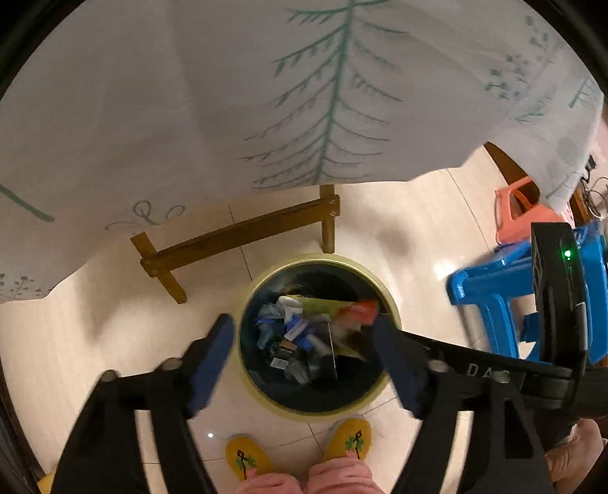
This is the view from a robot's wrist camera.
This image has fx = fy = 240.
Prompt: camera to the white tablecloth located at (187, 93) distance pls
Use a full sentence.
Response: Along the camera's viewing axis, the white tablecloth located at (187, 93) is 1.7 in out.

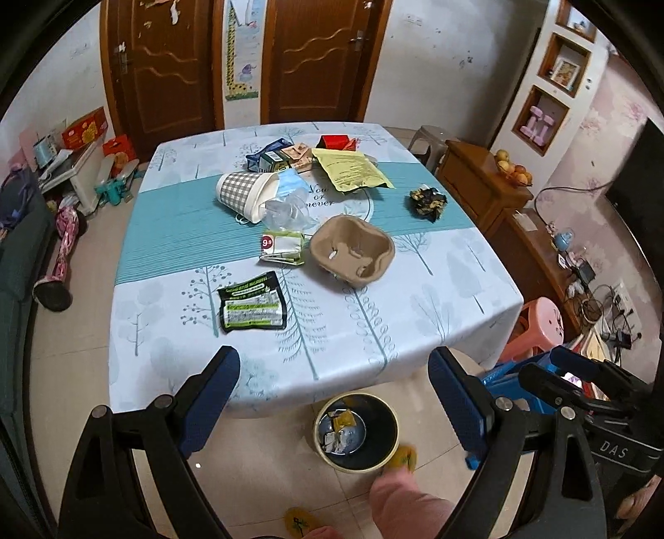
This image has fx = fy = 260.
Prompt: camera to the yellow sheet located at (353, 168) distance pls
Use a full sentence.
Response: Along the camera's viewing axis, the yellow sheet located at (353, 168) is 17.0 in out.

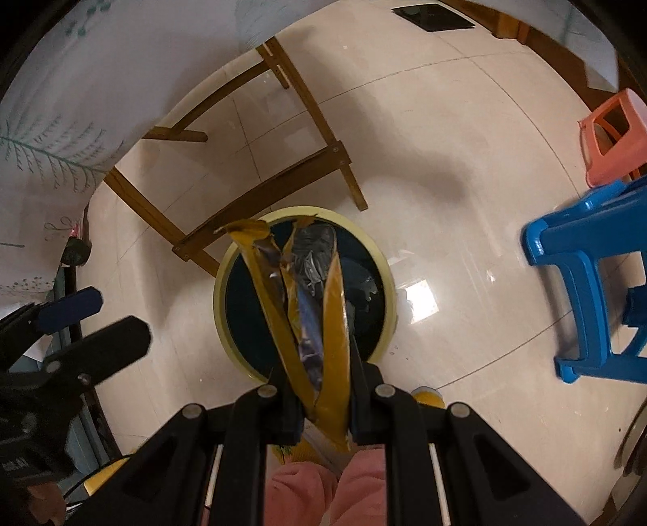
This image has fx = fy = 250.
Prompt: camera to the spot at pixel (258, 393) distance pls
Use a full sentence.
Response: Along the camera's viewing axis, the spot at pixel (258, 393) is 3.0 in out.

